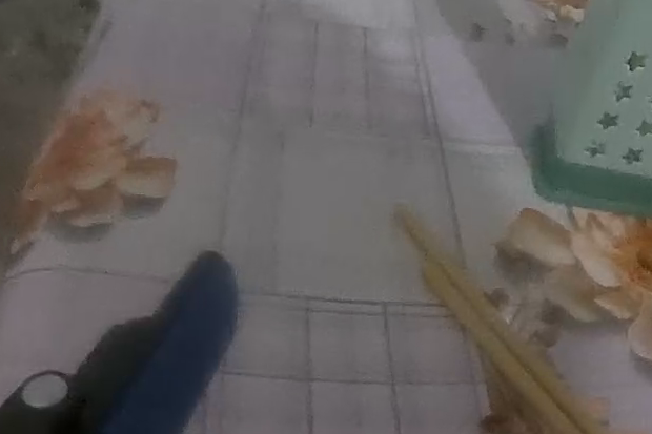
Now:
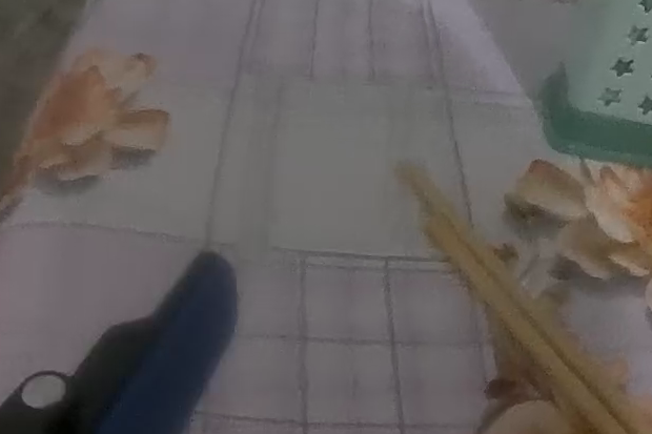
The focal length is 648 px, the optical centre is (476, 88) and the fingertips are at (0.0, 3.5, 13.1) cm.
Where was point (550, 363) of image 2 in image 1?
[539, 400]
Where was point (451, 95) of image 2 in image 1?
[445, 144]
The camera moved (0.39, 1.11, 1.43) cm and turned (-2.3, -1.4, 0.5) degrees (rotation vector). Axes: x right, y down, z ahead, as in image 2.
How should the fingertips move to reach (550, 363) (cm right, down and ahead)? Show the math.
In image 1: (539, 400)
Lens distortion: too large to triangulate
Depth by eye ≈ 20.1 cm
Right of the camera ≈ 2.5 cm
Down from the camera ≈ 9.2 cm
From the fingertips = (right, down, depth) − fingertips = (2.5, 9.2, 20.1) − (0.0, 3.5, 13.1) = (2.5, 5.7, 7.0) cm
Between the fingers? no
